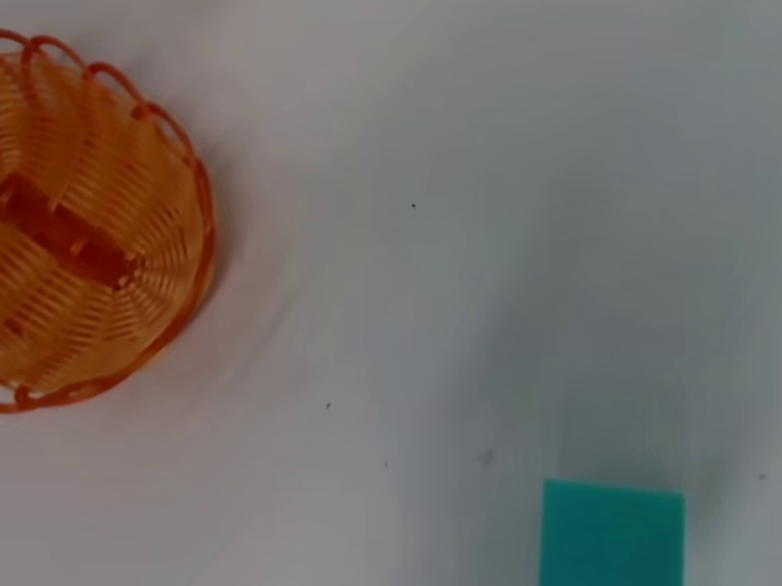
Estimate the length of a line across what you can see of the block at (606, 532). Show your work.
Actual size ≈ 4.3 cm
Opposite edges: (541, 532), (684, 532)
Apparent size = 684 - 541 = 143 px
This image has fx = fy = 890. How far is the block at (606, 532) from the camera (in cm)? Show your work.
Distance from the camera = focal length × actual size / apparent size = 890 × 4.3 / 143 = 26.8 cm
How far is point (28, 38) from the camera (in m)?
0.367
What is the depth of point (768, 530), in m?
0.307
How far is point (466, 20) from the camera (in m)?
0.348
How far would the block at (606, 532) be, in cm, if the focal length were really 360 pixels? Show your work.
Distance from the camera = focal length × actual size / apparent size = 360 × 4.3 / 143 = 10.8 cm
